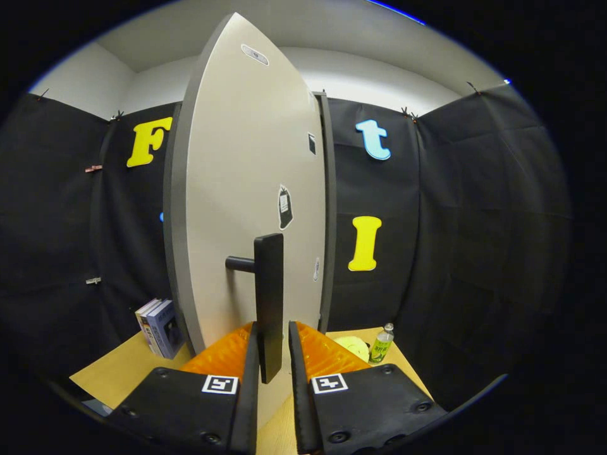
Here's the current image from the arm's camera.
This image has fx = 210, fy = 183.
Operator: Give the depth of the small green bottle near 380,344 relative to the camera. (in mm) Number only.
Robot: 543
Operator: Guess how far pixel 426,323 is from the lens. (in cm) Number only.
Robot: 86.8
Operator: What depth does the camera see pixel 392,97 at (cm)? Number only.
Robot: 98.0
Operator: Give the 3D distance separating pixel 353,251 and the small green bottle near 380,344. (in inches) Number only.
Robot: 21.2
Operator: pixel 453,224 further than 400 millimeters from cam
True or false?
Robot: true
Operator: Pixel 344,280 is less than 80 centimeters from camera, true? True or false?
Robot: false
